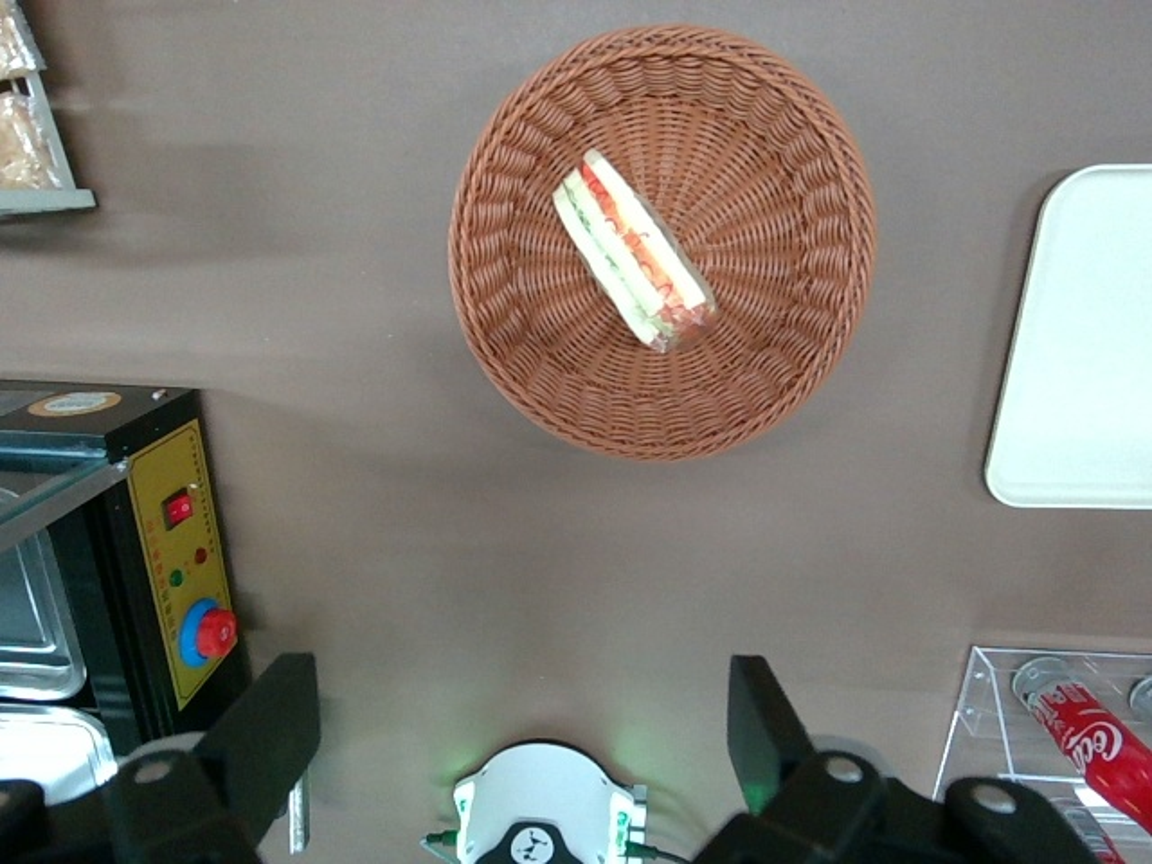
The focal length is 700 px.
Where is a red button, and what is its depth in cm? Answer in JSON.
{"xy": [179, 510], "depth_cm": 56.7}
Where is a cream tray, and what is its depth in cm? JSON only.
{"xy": [1089, 344], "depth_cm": 53.7}
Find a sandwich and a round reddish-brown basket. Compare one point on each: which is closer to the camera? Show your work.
Sandwich: pixel (630, 252), depth ≈ 44.0 cm
Round reddish-brown basket: pixel (524, 344), depth ≈ 54.4 cm
Comparison: 44.0 < 54.4
Answer: sandwich
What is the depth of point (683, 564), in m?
0.630
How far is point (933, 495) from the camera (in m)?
0.592
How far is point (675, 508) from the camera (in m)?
0.611
